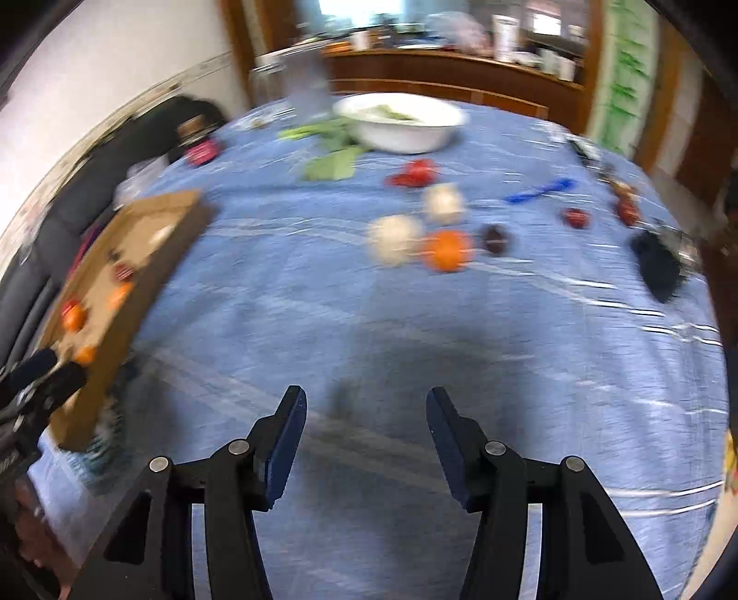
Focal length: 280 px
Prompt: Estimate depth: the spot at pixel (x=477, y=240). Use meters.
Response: approximately 0.219 meters

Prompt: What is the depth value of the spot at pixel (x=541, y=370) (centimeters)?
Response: approximately 15.7 centimeters

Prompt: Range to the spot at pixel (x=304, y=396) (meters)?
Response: approximately 0.113 meters

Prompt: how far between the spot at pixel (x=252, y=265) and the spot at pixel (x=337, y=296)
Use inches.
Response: approximately 3.4 inches

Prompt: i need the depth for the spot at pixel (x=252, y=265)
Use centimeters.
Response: approximately 22.9 centimeters

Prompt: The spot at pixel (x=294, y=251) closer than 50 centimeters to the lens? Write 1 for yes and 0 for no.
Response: 1

